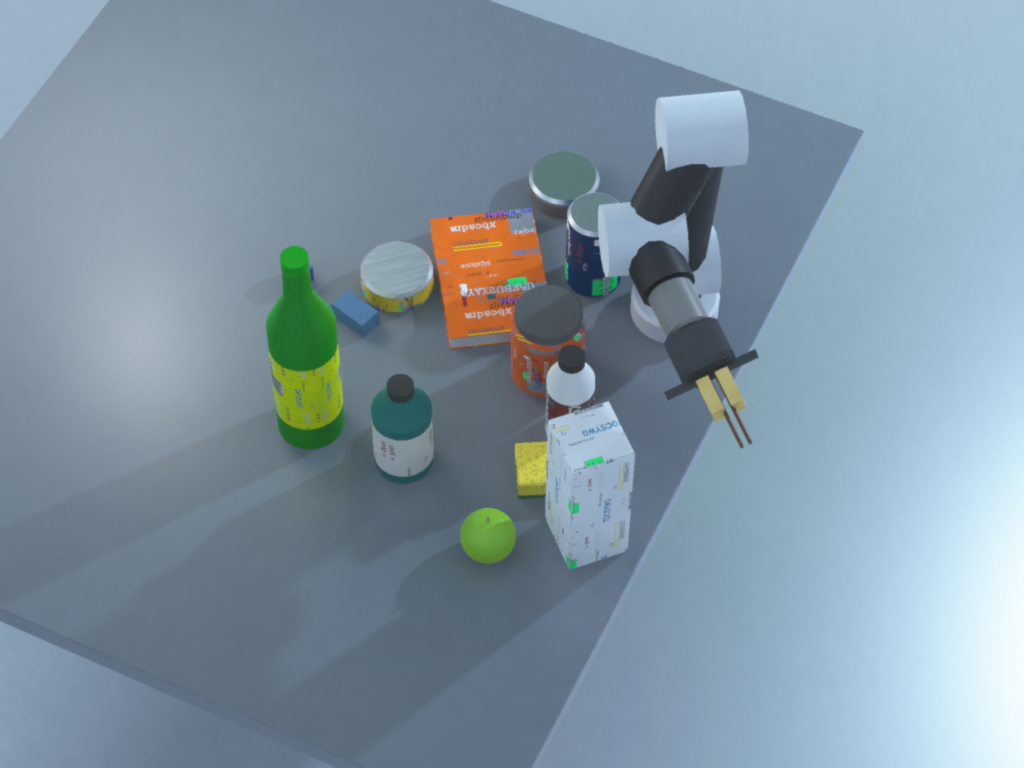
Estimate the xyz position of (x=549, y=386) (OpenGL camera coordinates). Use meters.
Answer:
(0.041, -0.003, -2.833)

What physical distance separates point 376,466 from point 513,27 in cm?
69.5

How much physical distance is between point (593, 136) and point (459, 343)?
362 mm

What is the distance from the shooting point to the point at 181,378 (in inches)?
116.42

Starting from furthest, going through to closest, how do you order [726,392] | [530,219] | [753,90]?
[753,90]
[530,219]
[726,392]

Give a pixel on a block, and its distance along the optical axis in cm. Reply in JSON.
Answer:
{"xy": [355, 313], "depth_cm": 298.2}

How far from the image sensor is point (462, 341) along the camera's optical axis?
9.765 feet

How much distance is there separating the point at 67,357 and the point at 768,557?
1.063 m

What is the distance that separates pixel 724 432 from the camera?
143.69 inches

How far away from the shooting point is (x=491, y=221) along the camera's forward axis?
3.067 m

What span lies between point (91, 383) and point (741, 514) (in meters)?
1.028

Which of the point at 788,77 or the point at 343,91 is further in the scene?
the point at 788,77

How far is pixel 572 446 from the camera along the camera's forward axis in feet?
8.771

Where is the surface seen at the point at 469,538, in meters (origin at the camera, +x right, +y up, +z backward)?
(-0.046, -0.167, -2.779)

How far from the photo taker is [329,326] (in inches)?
108.53

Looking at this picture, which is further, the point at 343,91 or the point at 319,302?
the point at 343,91

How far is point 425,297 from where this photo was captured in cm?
301.3

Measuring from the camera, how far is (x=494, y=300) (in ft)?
9.834

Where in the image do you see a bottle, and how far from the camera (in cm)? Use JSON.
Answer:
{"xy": [304, 359], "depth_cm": 276.1}
